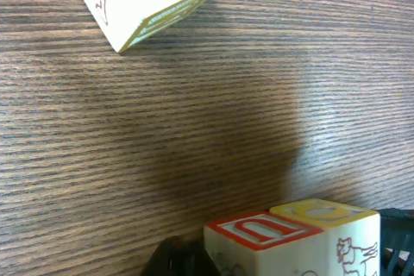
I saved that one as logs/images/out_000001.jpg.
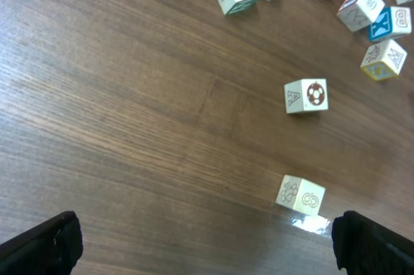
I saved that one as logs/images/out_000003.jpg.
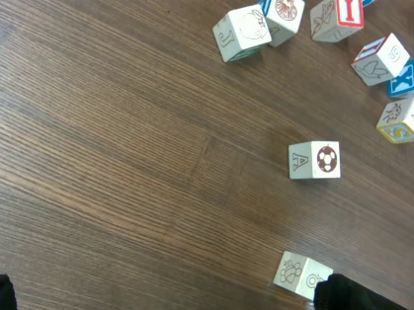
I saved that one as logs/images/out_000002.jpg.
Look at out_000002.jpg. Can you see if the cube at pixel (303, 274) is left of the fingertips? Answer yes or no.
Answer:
No.
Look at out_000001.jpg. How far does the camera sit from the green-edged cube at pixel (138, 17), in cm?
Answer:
Approx. 6.3 cm.
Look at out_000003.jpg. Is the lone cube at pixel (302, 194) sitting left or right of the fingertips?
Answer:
Right.
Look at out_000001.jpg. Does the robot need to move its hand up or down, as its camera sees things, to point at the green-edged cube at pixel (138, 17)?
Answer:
Up.
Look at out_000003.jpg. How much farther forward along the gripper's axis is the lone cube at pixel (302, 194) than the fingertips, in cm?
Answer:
Approx. 12.6 cm.
